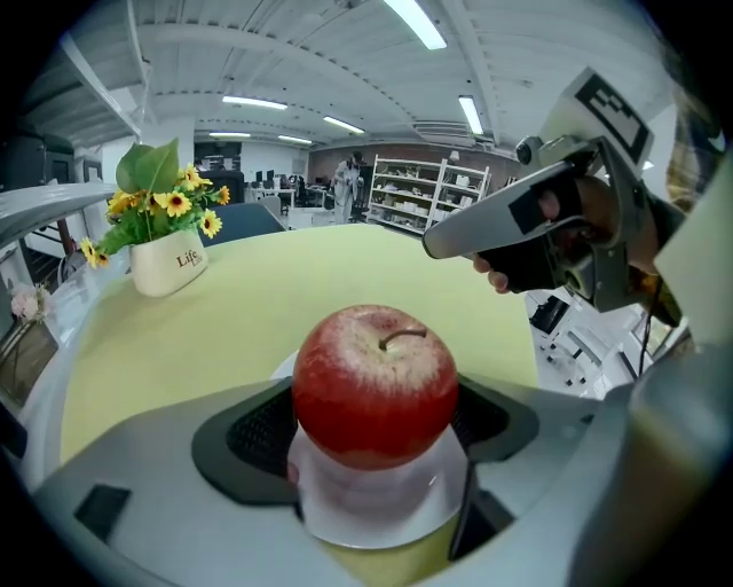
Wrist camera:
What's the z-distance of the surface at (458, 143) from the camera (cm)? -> Somewhere near 303.3 cm.
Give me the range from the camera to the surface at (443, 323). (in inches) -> I'd estimate 8.2 in.
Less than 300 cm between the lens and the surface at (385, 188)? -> No
